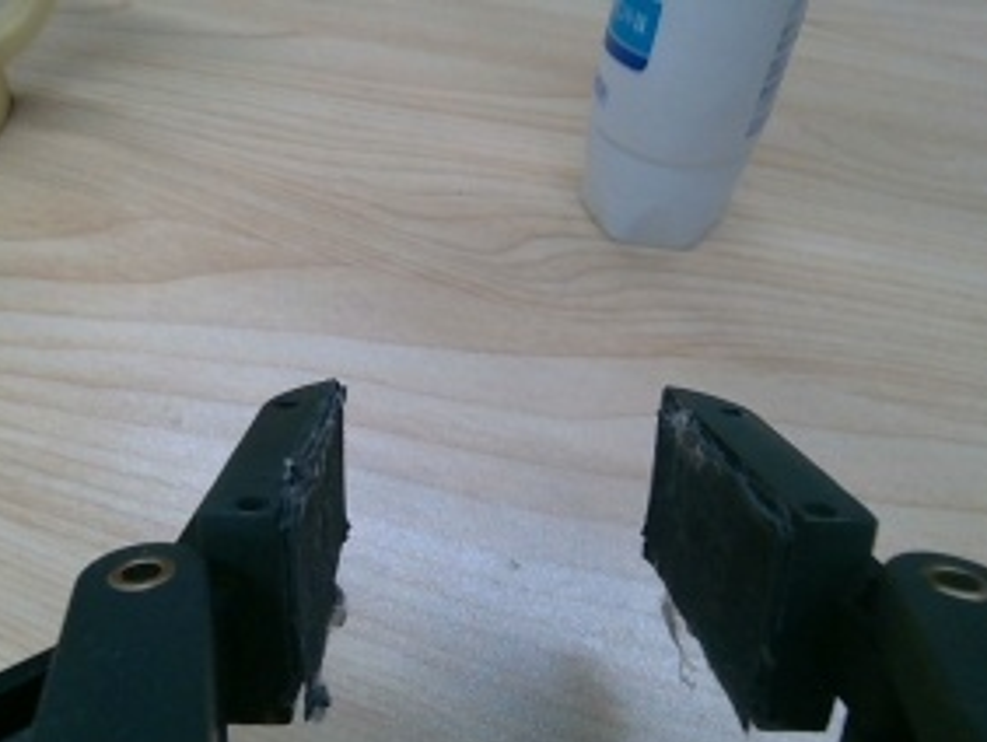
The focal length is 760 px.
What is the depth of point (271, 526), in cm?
7.3
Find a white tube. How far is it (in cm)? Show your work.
Location: (691, 64)
Edge pixels: (596, 94), (760, 132)
Apparent size = √((760 − 596)² + (132 − 94)²) = 168 px
Real size ≈ 3.5 cm
Distance from the camera = focal length × real size ÷ apparent size = 760 × 3.5 ÷ 168 = 15.8 cm
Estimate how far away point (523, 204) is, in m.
0.196
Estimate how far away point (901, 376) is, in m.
0.163
